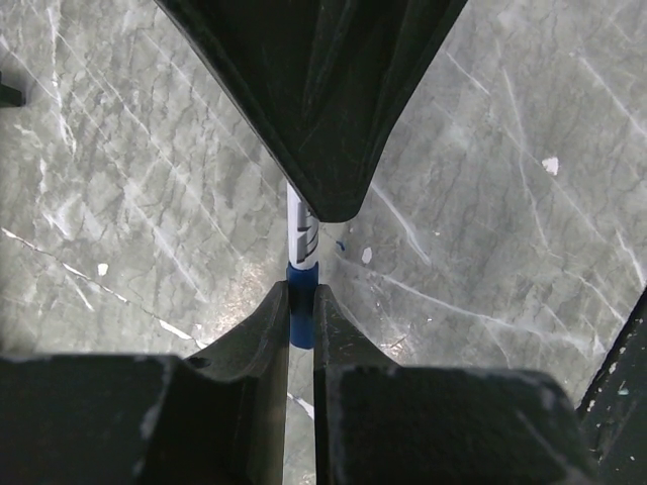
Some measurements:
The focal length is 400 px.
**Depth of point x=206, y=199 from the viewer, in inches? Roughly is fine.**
8

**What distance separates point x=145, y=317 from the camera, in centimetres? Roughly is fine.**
21

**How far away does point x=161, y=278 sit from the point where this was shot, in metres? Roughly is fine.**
0.21

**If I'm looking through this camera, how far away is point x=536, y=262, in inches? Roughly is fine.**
8

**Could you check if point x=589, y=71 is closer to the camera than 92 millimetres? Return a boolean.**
false

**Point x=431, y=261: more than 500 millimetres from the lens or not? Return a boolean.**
false

